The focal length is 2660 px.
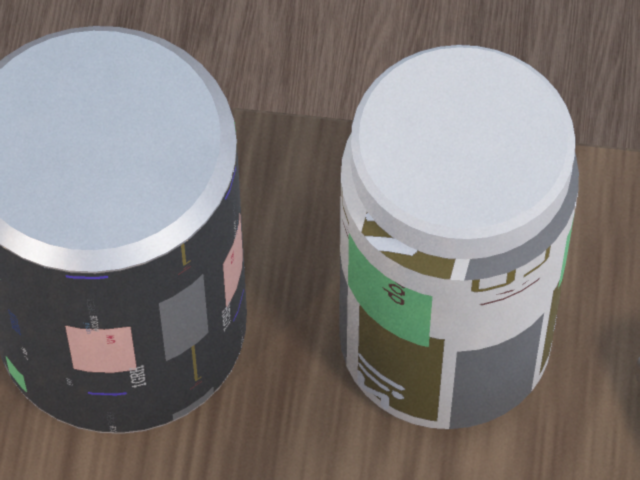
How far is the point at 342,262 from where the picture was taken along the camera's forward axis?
0.727 meters

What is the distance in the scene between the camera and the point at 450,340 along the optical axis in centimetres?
71.3

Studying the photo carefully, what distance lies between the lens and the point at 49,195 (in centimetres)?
68.2

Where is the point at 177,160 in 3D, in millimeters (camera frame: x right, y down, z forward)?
(-37, -21, 687)

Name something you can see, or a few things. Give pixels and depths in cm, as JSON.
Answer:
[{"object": "jar", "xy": [454, 234], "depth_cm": 66.7}]

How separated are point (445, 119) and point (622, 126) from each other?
0.915 metres

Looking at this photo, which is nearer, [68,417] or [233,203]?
[233,203]

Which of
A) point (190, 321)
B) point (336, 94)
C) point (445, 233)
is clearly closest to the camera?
point (445, 233)

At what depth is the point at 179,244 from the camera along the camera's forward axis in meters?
0.680

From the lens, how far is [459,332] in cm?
70.9

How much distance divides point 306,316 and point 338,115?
2.640ft

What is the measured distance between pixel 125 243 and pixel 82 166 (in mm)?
25

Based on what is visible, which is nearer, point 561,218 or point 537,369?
point 561,218

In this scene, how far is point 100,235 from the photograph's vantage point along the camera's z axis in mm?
676

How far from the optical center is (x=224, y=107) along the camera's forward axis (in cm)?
69.7

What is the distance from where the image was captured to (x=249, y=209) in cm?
80.5

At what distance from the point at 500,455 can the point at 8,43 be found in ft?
2.941

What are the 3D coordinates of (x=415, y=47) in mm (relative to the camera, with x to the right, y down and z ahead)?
(58, -117, 1609)
